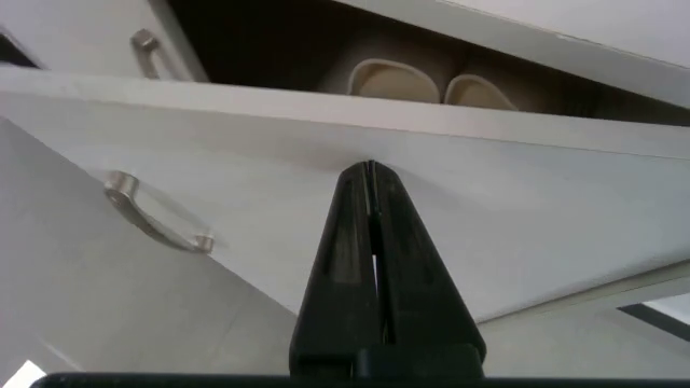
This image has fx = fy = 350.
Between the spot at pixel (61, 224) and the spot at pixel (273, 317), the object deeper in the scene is the spot at pixel (61, 224).
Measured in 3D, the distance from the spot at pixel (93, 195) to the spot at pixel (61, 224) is 13.9cm.
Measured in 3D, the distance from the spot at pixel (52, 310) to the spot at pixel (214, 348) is 52.4cm.
